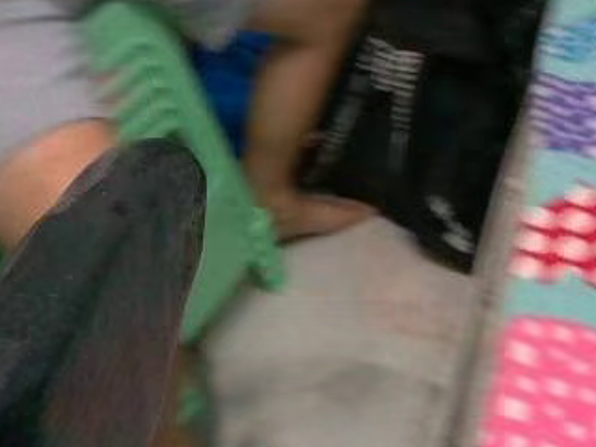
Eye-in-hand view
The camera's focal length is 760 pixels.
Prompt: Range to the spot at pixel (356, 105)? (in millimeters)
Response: The spot at pixel (356, 105) sits about 1162 millimeters away.

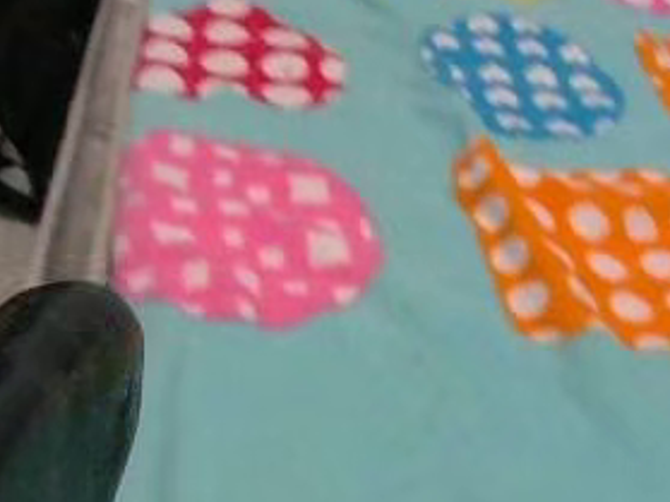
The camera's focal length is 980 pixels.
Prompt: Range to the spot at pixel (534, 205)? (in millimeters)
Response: The spot at pixel (534, 205) sits about 448 millimeters away.

